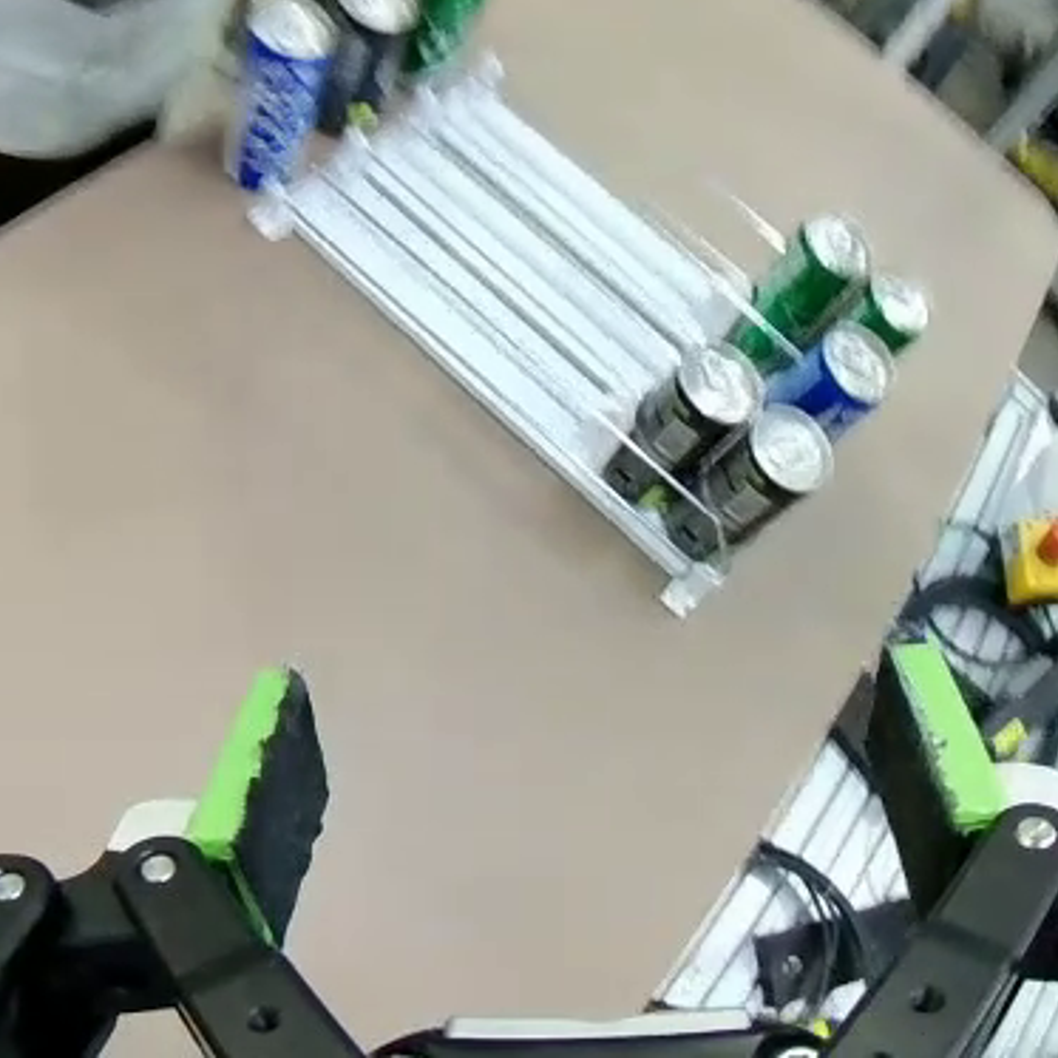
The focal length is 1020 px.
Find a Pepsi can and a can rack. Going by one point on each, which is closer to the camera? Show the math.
Pepsi can: pixel (838, 384), depth ≈ 57.1 cm
Can rack: pixel (548, 293), depth ≈ 70.8 cm
Comparison: 57.1 < 70.8
Closer to the camera: Pepsi can
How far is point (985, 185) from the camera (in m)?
0.99
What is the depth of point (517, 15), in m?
0.86
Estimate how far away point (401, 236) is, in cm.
69.1
